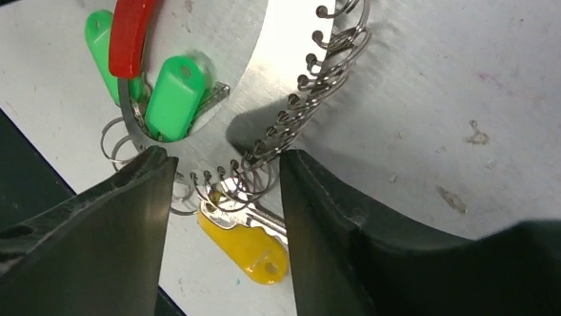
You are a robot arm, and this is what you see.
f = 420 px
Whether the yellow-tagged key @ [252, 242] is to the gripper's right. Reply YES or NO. YES.
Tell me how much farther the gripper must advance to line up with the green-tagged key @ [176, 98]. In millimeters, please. The fingertips would come level with the green-tagged key @ [176, 98] after a forward move of 34 mm.
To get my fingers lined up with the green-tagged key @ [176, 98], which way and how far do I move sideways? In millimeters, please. The sideways correction needed to align the end effector with the green-tagged key @ [176, 98] is 21 mm left.
